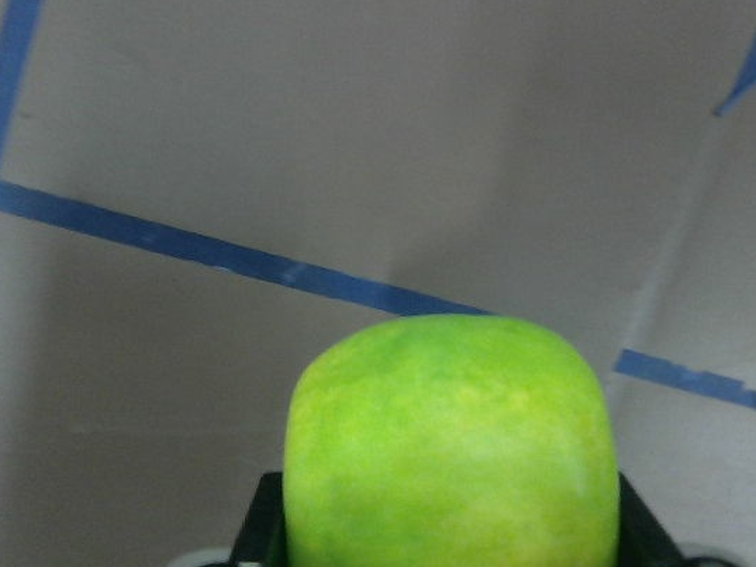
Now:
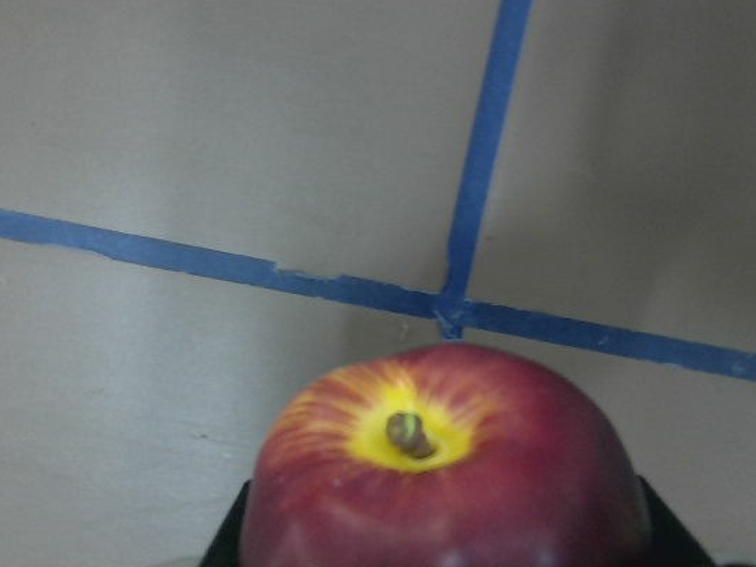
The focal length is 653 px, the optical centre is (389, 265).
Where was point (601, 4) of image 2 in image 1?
out of view
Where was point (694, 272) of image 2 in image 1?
[140, 145]
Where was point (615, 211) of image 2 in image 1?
[49, 64]
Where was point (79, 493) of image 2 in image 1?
out of view
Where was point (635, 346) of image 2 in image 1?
[74, 220]
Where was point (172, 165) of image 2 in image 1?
out of view
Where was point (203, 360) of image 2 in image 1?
out of view
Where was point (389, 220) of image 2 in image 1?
out of view
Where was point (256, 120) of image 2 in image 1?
out of view
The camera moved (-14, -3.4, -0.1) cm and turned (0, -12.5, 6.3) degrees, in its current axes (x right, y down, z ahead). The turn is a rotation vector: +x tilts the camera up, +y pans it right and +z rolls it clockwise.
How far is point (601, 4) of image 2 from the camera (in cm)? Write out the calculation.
In image 1: out of view, so can't triangulate
Depth by eye ≈ 20.6 cm
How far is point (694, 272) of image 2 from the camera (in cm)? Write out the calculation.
In image 1: (140, 145)
Lens distortion: small
Corrected for the turn = (140, 145) rotated by (0, 12.5, -6.3) degrees = (282, 171)
Disparity in x = 282 − 694 = -412 px
Pixels from centre = 282 − 389 = -107 px
Depth = (focal length × move right − pixels from centre × move ahead) / disparity = (653 × (-14) − (-107) × (-0.1)) / (-412) = (-9142 − 10.7) / (-412) = -9152.7 / (-412) = 22.2 cm
